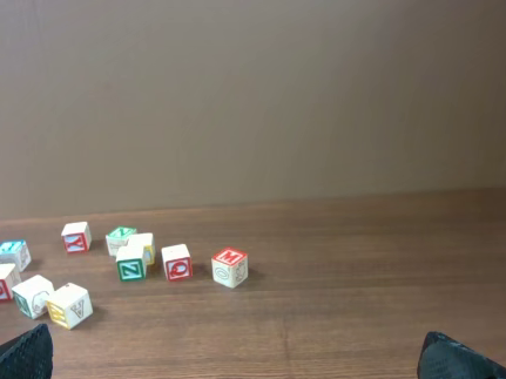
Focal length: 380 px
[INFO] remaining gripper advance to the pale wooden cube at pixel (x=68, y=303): 22.6 centimeters
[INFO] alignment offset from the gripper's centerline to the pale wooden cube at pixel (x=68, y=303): Left by 16.5 centimeters; down by 16.5 centimeters
